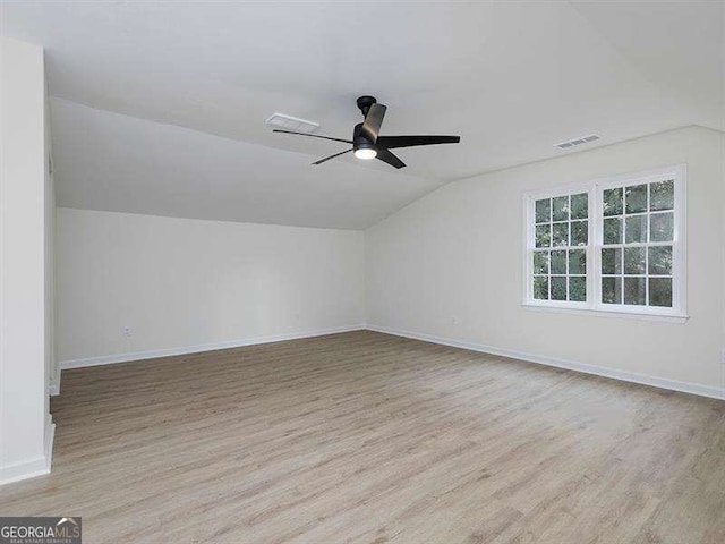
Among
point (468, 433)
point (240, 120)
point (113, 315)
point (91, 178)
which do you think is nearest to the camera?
point (468, 433)

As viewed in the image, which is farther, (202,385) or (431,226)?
(431,226)

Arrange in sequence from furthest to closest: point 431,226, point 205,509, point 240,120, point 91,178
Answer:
1. point 431,226
2. point 91,178
3. point 240,120
4. point 205,509

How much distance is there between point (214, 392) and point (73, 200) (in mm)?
3189

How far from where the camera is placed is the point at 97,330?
5234mm

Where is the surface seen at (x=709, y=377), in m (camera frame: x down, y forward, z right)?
(1.07, 3.83, 3.52)

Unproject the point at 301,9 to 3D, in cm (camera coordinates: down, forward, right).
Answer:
(-145, 210, -34)

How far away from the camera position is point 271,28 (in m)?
2.28

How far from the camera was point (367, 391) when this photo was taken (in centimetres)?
414

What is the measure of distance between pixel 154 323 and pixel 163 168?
2421 mm

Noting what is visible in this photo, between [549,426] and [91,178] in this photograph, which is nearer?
[549,426]

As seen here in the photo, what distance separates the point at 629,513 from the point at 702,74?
2.76 metres

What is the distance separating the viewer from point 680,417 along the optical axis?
3336 millimetres

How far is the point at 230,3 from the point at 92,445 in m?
3.17

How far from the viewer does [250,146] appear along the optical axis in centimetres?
454

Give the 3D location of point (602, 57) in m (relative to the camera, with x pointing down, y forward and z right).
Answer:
(-1.47, 2.59, 1.64)

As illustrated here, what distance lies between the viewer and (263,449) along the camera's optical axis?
9.27 feet

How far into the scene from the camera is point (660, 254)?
13.9ft

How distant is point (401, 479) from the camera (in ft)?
7.88

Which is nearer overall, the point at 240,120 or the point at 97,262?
the point at 240,120

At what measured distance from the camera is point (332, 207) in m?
6.72

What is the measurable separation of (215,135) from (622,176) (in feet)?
15.4

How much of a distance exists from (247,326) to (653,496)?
226 inches
